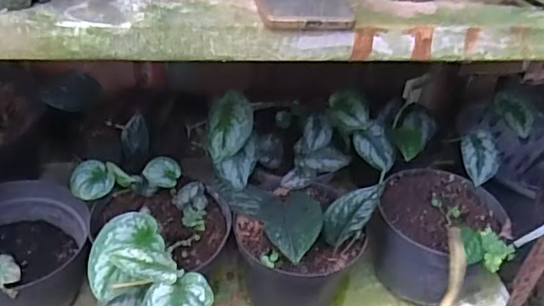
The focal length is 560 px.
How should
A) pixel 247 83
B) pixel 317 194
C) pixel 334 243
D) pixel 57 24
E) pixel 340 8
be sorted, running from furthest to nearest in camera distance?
1. pixel 247 83
2. pixel 317 194
3. pixel 334 243
4. pixel 340 8
5. pixel 57 24

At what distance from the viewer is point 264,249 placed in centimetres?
71.1

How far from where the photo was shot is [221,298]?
2.559 feet

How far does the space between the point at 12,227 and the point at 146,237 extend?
257 millimetres

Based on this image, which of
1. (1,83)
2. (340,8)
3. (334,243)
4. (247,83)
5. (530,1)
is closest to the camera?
(340,8)

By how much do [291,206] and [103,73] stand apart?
460 millimetres

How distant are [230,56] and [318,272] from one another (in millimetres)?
337

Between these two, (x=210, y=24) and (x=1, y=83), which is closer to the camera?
(x=210, y=24)

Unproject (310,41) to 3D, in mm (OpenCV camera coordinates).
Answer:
(32, -93, 461)

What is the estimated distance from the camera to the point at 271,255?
0.699m

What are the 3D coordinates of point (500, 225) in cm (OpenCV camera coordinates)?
(31.9, 10.1, 77.3)

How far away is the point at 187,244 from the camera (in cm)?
69.9

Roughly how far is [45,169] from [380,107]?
1.794 feet

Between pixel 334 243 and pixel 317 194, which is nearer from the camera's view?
pixel 334 243

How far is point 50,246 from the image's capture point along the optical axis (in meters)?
0.745

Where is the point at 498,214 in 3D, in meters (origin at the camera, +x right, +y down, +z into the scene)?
(0.323, 0.087, 0.788)

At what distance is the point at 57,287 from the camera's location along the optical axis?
27.43 inches

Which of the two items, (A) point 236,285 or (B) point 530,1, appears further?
(A) point 236,285

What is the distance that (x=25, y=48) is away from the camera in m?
0.417

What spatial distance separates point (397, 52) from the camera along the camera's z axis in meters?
0.481

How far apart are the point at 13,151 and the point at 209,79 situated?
14.07 inches

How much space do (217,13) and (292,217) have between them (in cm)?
32.3

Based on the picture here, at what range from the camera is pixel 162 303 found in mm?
535
